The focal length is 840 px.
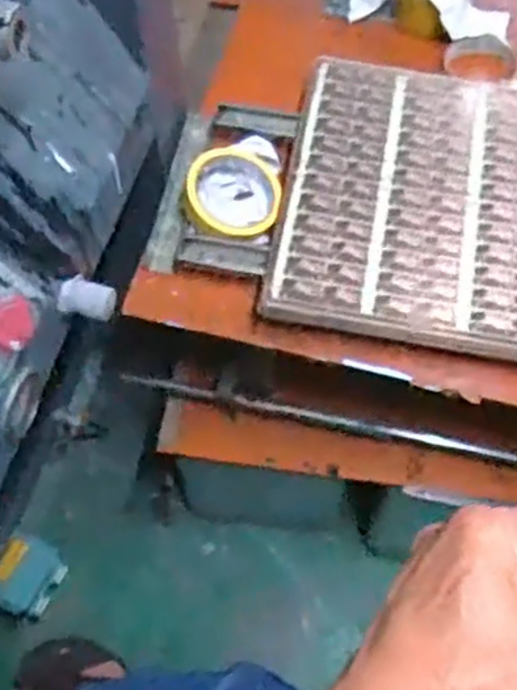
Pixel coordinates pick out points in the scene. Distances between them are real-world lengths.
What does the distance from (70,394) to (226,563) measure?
0.349 meters

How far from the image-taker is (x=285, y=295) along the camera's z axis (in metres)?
0.743

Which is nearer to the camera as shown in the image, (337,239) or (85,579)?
(337,239)

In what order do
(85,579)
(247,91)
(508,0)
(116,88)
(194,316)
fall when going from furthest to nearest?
(85,579), (508,0), (247,91), (194,316), (116,88)

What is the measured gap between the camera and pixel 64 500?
1265 millimetres

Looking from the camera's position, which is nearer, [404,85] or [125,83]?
[125,83]

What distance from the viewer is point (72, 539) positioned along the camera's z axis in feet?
4.136

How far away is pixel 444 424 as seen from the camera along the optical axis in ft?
3.236

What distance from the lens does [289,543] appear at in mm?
1318

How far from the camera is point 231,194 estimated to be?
834mm

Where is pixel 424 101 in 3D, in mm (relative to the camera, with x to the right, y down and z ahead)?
(170, -250, 844)

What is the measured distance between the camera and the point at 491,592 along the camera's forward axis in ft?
0.943

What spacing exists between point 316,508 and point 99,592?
1.147ft

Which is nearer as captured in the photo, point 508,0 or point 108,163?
point 108,163

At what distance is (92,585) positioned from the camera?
4.142 ft

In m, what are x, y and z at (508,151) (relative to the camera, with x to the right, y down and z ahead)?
(0.249, -0.192, 0.816)

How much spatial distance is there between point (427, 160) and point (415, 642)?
60.8cm

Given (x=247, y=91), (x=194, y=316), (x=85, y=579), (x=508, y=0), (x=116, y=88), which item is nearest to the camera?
(x=116, y=88)

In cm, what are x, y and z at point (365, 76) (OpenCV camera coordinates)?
(11.2, -28.1, 86.5)

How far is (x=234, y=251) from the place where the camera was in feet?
2.674

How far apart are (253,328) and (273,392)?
211 millimetres

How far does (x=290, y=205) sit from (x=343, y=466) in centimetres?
35.8

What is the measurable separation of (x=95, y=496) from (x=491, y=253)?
0.783 metres
